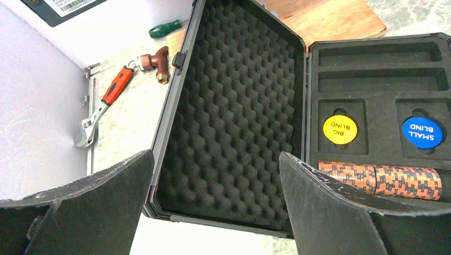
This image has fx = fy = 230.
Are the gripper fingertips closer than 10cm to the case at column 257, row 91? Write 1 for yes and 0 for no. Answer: 0
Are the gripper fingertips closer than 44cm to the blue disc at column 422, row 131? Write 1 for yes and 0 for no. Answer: 1
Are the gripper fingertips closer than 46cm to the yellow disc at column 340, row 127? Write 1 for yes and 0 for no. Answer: 1
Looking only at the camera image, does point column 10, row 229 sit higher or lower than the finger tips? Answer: lower
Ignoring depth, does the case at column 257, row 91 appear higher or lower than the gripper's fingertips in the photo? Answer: higher
